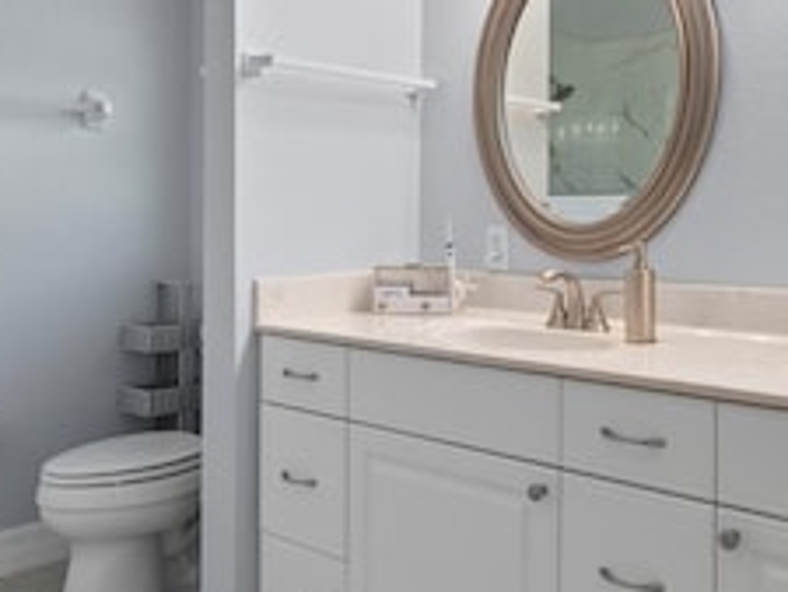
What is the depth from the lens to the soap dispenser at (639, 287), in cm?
186.0
